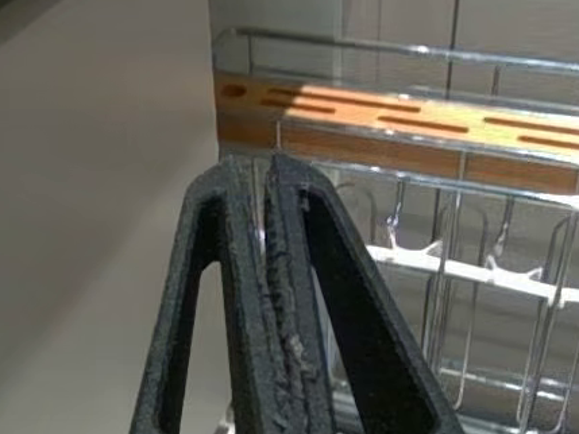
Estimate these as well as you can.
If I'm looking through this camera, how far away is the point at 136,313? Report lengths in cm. 41.2 cm.
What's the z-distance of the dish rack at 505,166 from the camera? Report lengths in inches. 23.1 in.
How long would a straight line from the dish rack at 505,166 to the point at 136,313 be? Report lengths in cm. 28.3 cm.
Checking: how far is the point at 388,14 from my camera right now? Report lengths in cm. 77.2 cm.
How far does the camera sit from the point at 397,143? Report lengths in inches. 23.6 in.
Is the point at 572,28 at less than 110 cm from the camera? Yes.
